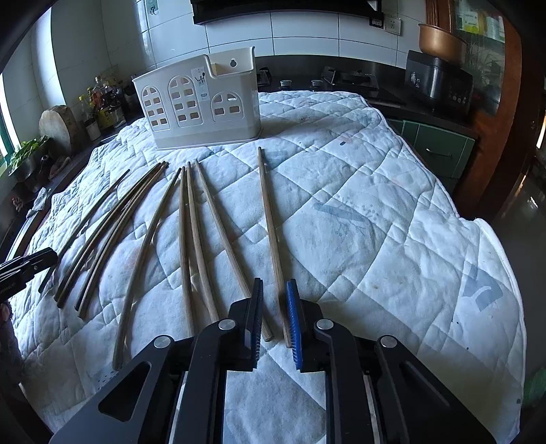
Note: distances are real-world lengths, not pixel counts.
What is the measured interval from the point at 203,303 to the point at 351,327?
0.331ft

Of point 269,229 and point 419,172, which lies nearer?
point 269,229

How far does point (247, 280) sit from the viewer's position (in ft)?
0.48

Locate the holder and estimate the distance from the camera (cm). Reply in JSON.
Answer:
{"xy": [198, 102], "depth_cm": 23.8}

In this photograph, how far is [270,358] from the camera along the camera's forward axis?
4.35 inches

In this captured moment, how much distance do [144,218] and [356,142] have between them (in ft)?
0.96

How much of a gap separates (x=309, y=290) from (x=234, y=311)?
0.06 m

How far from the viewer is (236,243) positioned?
0.553ft

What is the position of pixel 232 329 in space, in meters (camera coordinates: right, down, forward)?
(-0.015, 0.037, 0.074)

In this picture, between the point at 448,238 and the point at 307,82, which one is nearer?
the point at 448,238

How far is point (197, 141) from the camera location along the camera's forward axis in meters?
0.29

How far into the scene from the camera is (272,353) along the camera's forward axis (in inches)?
4.43

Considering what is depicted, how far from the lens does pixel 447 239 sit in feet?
0.46

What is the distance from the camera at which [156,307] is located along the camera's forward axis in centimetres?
13.3

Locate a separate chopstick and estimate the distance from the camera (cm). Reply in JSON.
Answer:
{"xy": [270, 222], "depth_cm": 17.6}

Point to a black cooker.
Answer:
[436,81]

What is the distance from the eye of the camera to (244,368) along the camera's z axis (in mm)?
65

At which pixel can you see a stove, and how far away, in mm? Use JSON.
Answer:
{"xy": [351, 80], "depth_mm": 617}

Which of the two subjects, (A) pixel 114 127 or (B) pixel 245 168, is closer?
(B) pixel 245 168

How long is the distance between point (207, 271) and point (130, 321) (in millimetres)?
78

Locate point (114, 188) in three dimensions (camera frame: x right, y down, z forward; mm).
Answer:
(-243, -68, 251)
